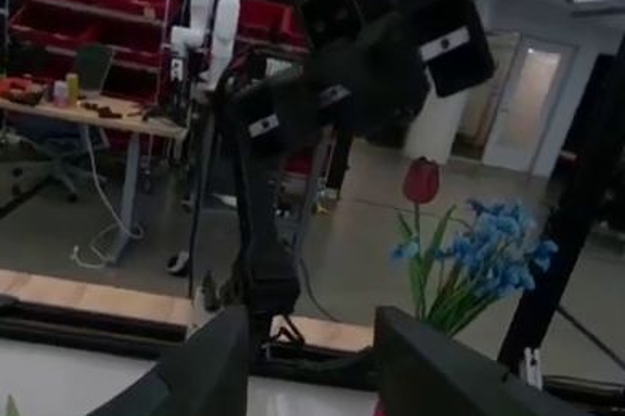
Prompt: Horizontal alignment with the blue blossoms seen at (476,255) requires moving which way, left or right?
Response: Right

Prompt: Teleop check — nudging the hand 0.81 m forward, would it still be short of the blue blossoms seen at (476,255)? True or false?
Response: False

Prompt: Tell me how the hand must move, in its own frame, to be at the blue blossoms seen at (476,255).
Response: Right 0.171 m, down 0.110 m, forward 0.328 m

